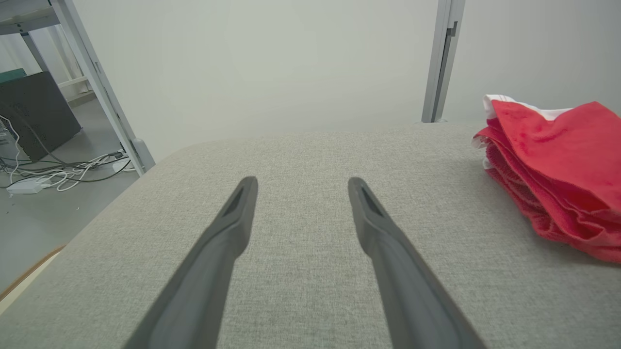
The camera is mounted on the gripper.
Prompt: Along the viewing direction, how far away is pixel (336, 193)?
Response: 27.1 cm.

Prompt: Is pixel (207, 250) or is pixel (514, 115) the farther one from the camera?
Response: Pixel (514, 115).

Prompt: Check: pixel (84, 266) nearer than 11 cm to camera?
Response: Nope.

